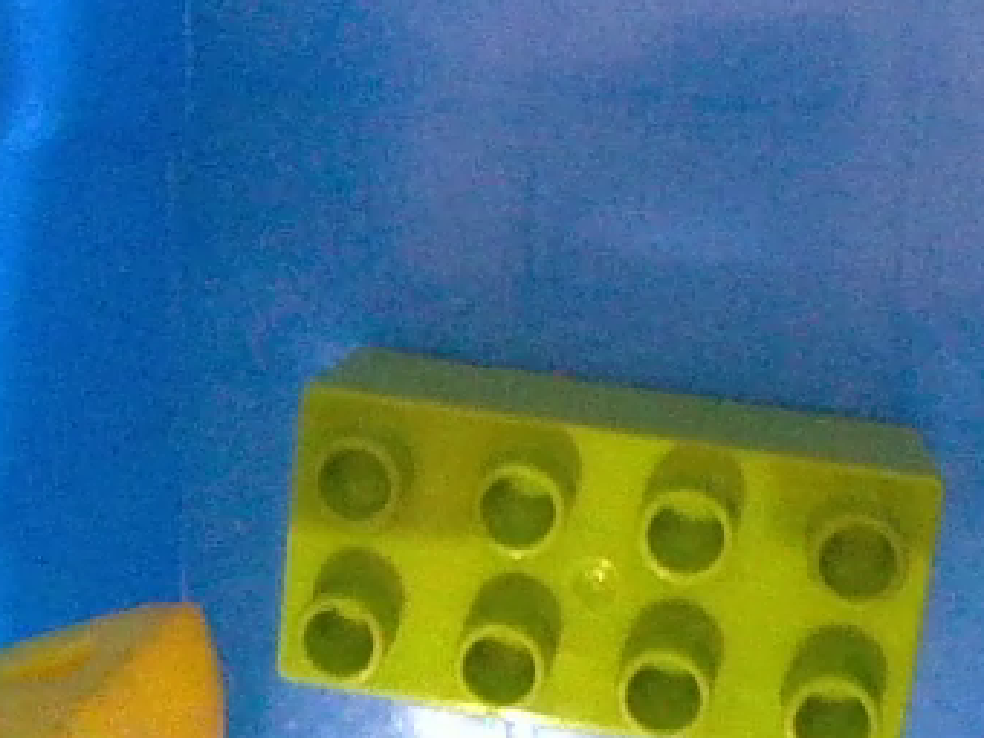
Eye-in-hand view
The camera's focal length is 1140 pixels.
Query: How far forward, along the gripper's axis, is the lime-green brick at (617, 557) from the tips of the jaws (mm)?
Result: 23 mm
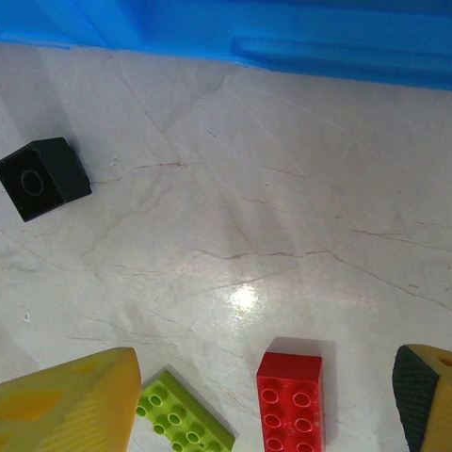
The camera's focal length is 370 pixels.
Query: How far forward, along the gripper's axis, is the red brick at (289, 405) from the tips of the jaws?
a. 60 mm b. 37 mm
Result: a
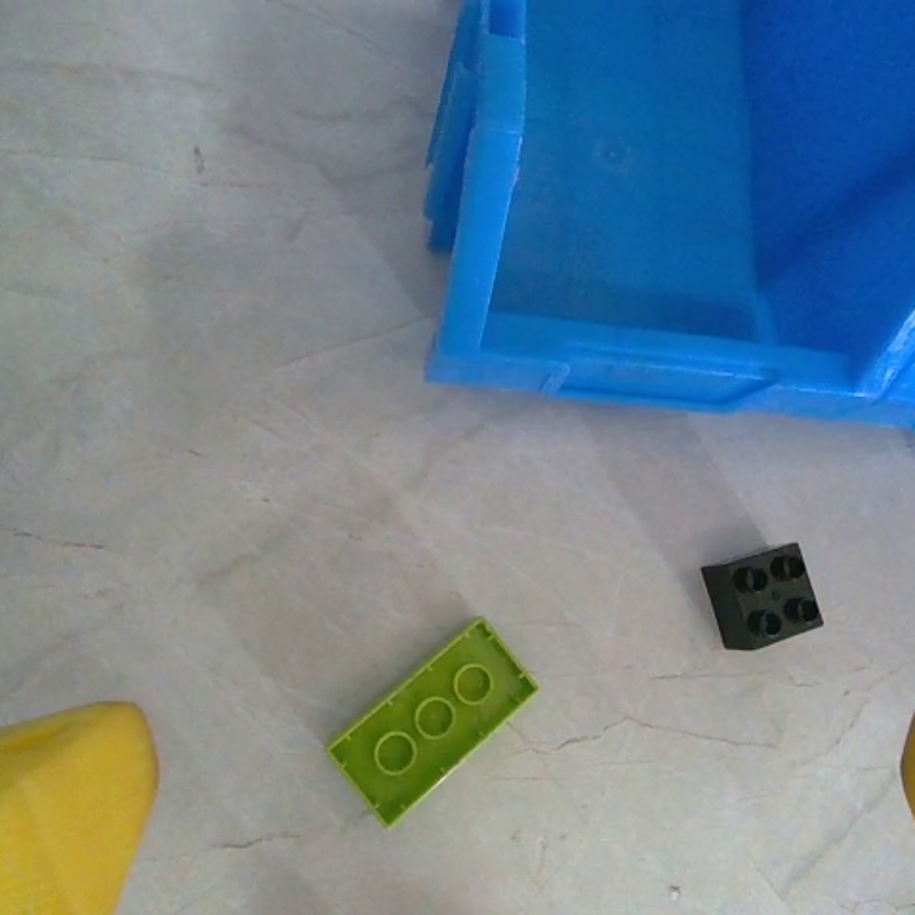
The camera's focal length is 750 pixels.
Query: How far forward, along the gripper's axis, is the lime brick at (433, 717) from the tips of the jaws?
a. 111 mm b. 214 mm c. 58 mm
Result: a
